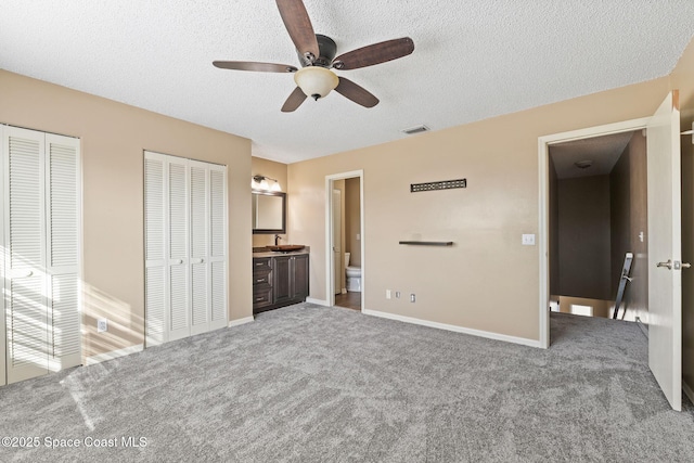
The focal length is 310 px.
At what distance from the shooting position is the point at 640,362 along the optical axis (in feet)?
9.07

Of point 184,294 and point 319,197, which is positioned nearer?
point 184,294

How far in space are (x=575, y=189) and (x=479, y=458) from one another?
24.0ft

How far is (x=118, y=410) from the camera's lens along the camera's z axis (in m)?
2.12

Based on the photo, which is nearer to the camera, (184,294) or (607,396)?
(607,396)

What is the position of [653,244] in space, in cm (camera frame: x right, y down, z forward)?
(239, 10, 239)

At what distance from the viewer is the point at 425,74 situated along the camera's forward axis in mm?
2539

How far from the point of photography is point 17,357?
2520mm

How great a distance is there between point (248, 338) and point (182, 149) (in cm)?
236

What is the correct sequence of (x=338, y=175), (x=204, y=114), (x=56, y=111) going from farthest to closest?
(x=338, y=175) → (x=204, y=114) → (x=56, y=111)

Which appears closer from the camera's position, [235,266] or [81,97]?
[81,97]

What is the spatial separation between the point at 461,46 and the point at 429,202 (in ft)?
6.98

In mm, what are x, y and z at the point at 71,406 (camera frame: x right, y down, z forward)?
(-1961, 1241, 2170)

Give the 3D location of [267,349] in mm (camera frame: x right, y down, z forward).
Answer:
(-834, 1236, 3193)

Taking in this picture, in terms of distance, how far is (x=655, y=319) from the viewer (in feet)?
7.77

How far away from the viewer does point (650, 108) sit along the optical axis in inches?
106

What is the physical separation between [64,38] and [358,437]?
3.24 m

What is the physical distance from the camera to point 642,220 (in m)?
3.70

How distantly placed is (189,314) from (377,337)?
225cm

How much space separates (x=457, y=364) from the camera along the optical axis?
9.18 feet

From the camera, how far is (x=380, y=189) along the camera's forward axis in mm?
4523

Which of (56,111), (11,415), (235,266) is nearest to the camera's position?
(11,415)

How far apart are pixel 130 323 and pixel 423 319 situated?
11.1ft
